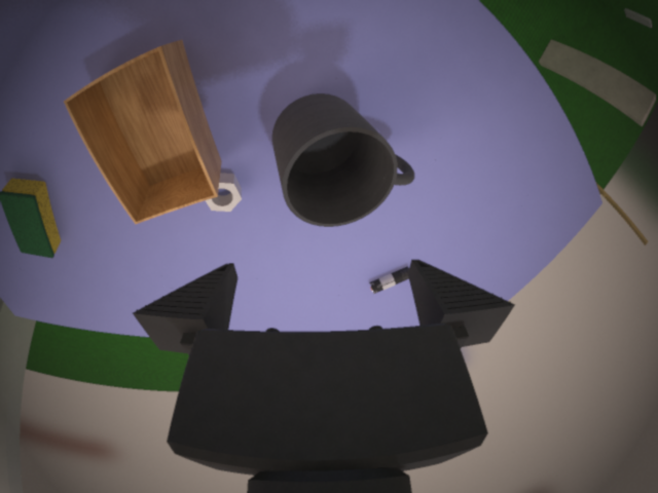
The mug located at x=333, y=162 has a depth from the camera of 10 inches.
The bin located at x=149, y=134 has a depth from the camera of 7 inches.
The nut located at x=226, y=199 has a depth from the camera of 9 inches.
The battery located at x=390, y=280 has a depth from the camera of 17 inches.
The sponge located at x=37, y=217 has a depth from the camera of 6 inches.
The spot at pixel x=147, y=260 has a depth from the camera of 11 inches.
